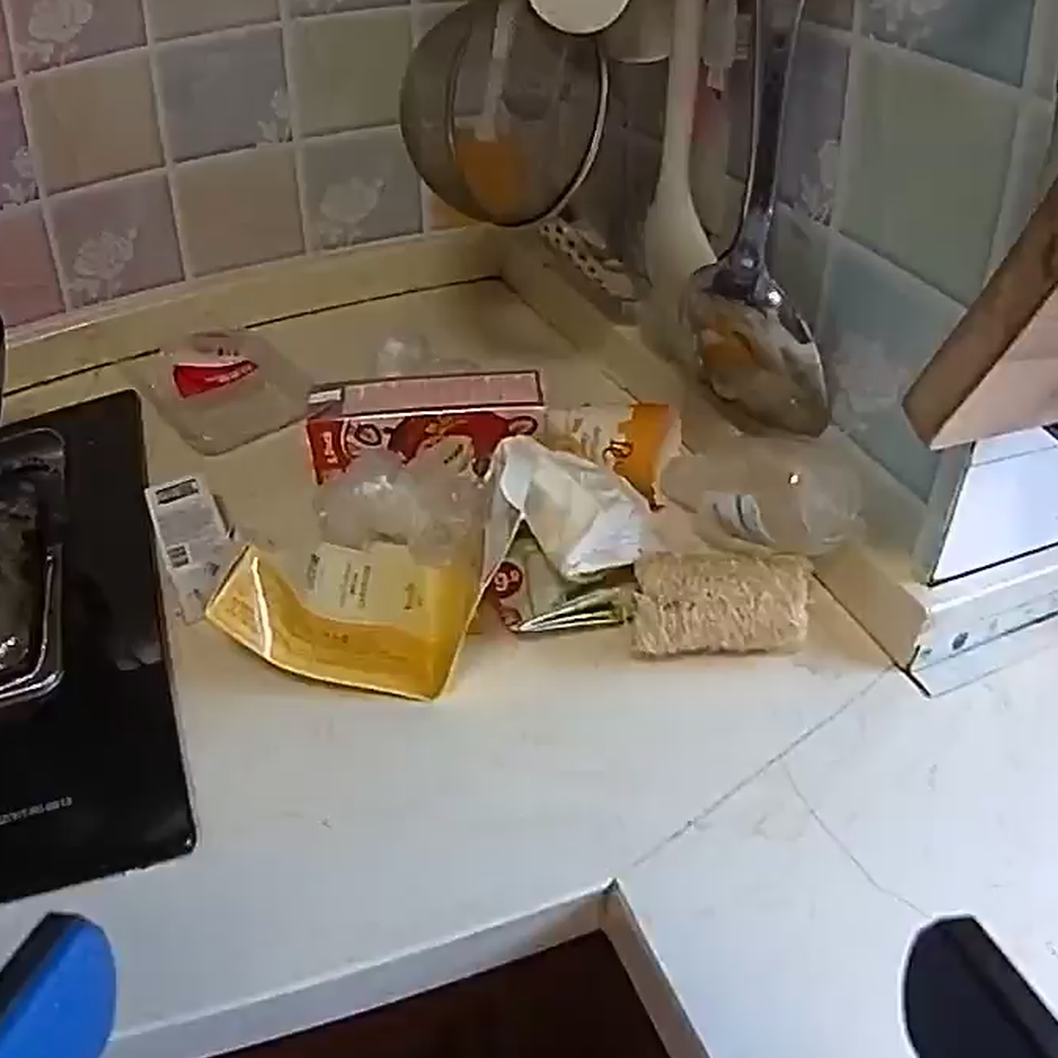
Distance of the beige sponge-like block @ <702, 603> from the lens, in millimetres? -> About 425 mm.
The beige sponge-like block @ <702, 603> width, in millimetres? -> Something like 45 mm.
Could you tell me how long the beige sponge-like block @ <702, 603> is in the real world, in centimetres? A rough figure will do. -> 8 cm or so.
